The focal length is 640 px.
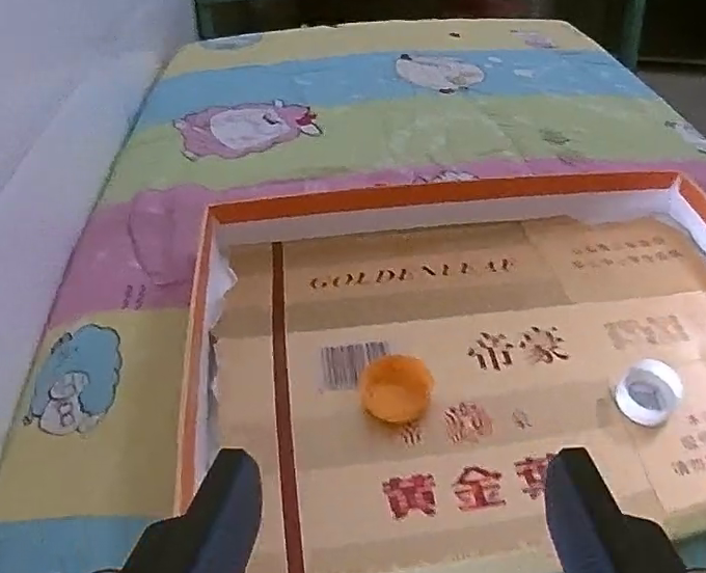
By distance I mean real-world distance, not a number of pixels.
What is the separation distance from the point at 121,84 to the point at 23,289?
0.950ft

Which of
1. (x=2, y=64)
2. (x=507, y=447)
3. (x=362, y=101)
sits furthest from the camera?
(x=362, y=101)

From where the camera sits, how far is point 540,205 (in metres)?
0.38

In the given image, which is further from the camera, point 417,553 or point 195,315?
point 195,315

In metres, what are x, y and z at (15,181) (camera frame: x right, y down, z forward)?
(-0.193, -0.060, 0.322)

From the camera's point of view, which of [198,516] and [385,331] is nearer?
[198,516]

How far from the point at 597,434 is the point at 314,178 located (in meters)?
0.27

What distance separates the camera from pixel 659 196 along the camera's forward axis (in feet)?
1.24

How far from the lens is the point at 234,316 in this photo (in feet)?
1.06

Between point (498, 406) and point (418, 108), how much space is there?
0.32m

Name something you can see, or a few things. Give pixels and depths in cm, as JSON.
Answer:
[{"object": "table cloth", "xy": [371, 112], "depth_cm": 52.3}, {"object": "shallow orange-rimmed cardboard tray", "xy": [443, 193], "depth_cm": 37.0}, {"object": "white cap", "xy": [646, 390], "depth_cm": 27.0}, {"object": "orange cap", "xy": [396, 387], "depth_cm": 27.2}]

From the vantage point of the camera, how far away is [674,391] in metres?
0.26

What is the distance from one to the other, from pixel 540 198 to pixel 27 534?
0.33 meters

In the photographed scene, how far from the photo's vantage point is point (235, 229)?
367 millimetres

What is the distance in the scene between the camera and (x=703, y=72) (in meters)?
2.03

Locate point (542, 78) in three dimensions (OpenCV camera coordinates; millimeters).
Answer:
(182, -205, 580)

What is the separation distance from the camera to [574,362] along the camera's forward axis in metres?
0.29

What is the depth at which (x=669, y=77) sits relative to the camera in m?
1.98
